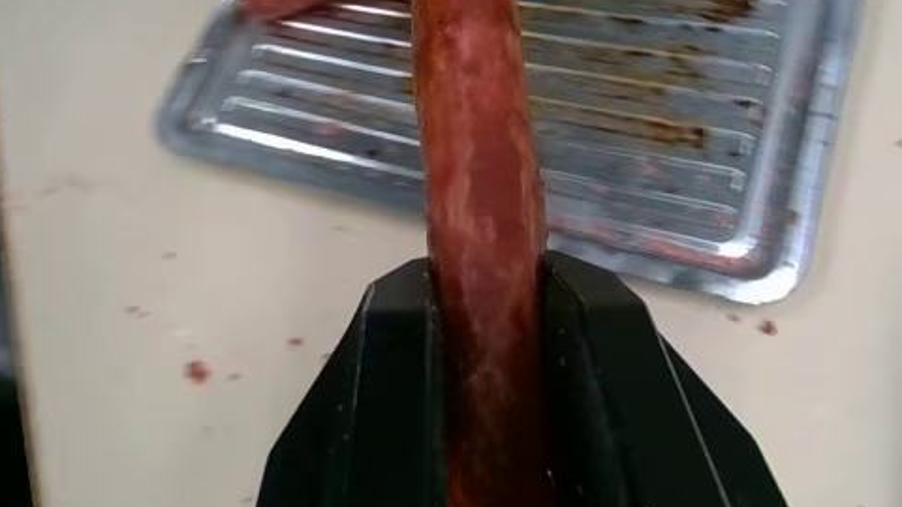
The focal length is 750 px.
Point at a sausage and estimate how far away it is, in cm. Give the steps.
Pixel: (485, 207)
Endpoints: (434, 273), (539, 264)
Apparent size = √((539 − 434)² + (273 − 264)²) = 105 px
Actual size ≈ 1.2 cm
Distance from the camera = focal length × actual size ÷ apparent size = 750 × 1.2 ÷ 105 = 8.6 cm
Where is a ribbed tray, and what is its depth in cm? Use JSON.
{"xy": [690, 19], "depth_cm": 23.9}
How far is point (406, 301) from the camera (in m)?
0.082
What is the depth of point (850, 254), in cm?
20.9
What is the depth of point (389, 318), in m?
0.078
